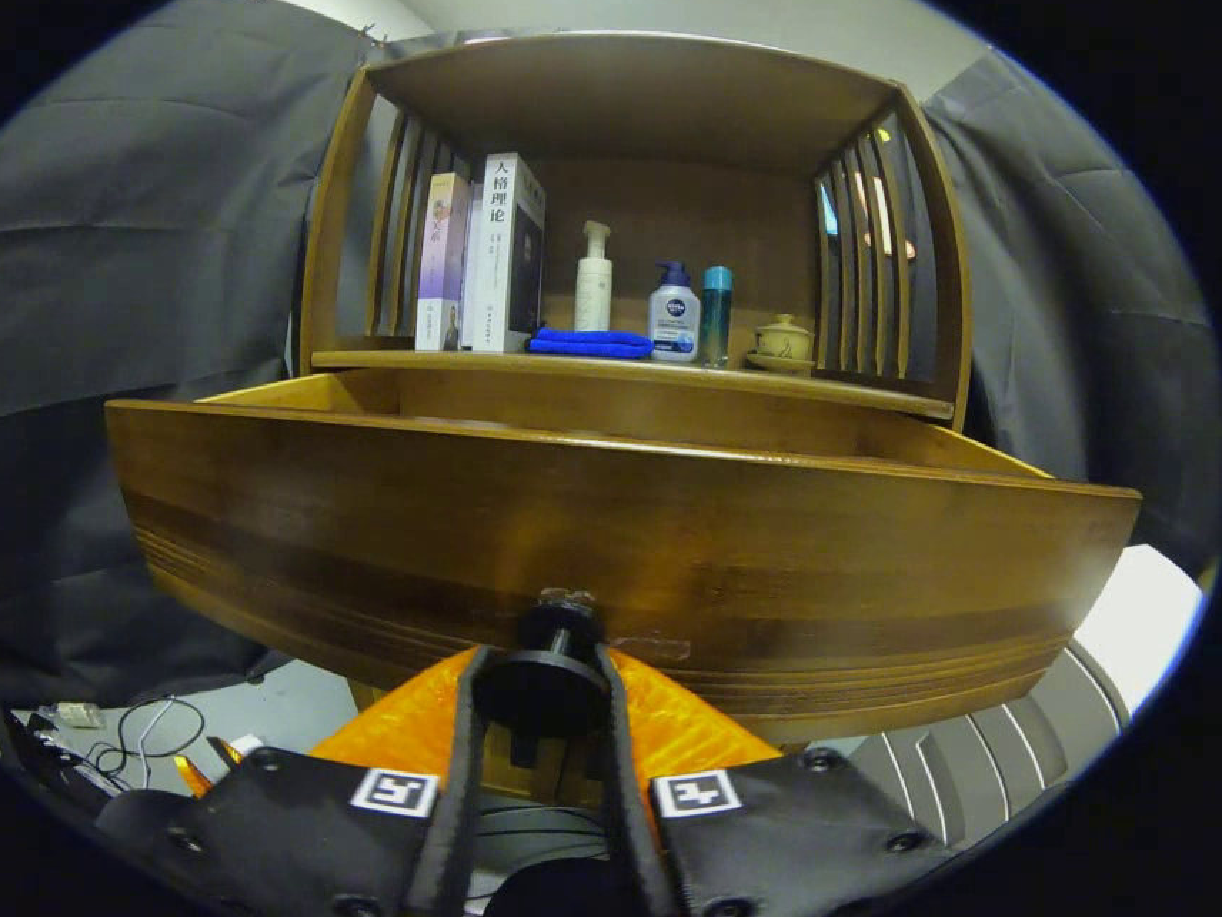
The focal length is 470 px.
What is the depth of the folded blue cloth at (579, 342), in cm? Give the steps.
Real size ≈ 13.1 cm
Edge pixels: (529, 340), (653, 347)
Size in the image = √((653 − 529)² + (347 − 340)²) = 124 px
Depth = focal length × real size / size in the image = 470 × 13.1 / 124 = 49.7 cm
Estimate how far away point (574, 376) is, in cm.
34.9
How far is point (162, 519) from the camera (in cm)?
17.9
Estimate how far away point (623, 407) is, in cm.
35.4
